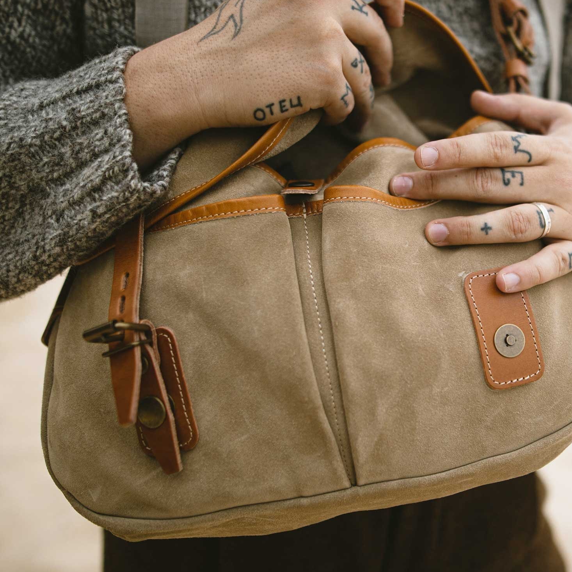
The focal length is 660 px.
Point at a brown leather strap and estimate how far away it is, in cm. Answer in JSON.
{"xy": [139, 355], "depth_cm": 36.2}
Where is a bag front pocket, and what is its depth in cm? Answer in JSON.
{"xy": [220, 374], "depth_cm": 38.0}
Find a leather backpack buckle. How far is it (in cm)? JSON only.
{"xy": [117, 335], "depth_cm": 35.6}
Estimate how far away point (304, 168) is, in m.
0.482
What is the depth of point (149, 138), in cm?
40.2
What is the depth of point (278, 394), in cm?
37.9
